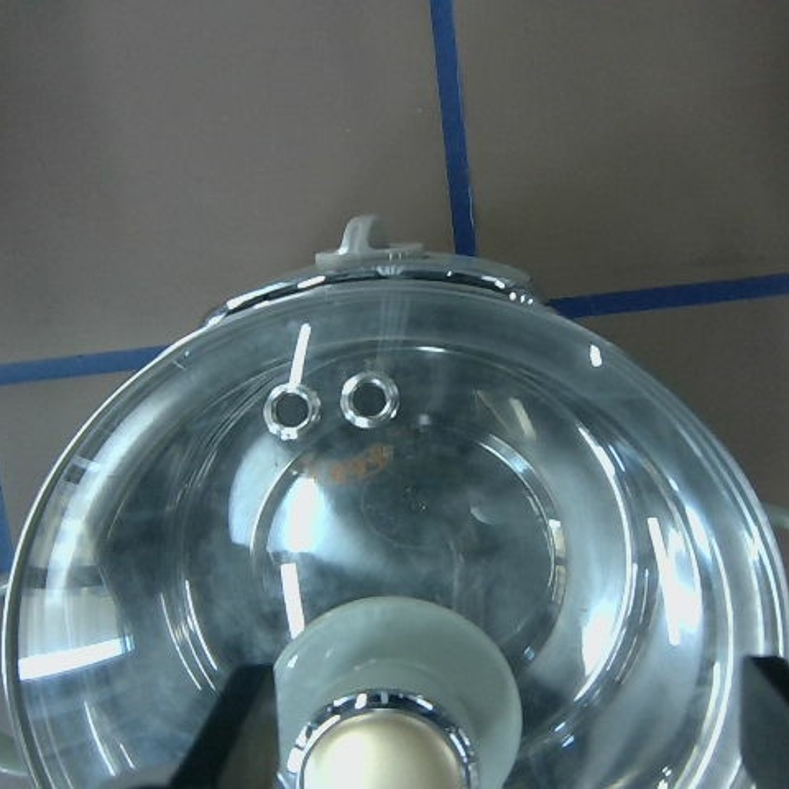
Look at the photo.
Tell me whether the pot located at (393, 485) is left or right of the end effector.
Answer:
Left.
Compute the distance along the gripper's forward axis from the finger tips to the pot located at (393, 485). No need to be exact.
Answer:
Approximately 12 cm.
